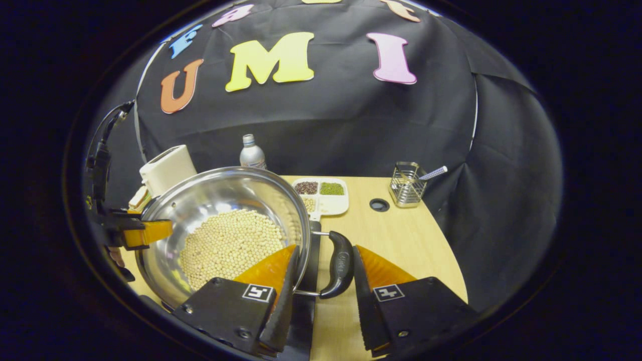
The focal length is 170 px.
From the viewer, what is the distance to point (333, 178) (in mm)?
518

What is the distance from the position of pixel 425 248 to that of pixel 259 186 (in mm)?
344

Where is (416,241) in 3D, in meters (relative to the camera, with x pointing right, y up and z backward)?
(0.196, -0.137, -0.273)

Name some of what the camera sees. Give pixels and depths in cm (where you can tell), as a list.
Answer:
- black handle (341, 262): 12.5 cm
- black induction cooktop (302, 326)
- wire holder (407, 184)

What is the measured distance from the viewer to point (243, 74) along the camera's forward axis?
0.425 meters

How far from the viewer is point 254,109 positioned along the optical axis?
51.5 cm

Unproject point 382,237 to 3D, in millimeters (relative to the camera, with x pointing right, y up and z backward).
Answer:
(125, -124, -296)

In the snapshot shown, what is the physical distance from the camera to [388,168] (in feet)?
2.041

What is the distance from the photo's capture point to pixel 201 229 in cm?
20.9

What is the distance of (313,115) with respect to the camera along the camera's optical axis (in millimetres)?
528

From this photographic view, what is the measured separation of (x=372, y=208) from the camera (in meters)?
0.379

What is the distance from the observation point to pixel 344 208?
0.374m

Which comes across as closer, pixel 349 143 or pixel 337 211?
pixel 337 211

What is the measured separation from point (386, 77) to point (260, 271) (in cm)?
64.0

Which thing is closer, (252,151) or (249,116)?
(252,151)

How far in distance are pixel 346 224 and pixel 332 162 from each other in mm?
357

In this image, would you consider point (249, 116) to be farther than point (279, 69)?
Yes

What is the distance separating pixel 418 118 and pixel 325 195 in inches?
18.94
